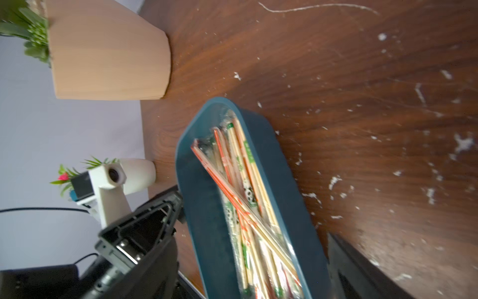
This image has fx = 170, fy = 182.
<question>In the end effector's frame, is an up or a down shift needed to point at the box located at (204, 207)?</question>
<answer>Down</answer>
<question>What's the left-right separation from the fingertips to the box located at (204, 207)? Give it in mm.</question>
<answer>Left: 63 mm</answer>
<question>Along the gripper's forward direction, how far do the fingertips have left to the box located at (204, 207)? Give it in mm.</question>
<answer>126 mm</answer>
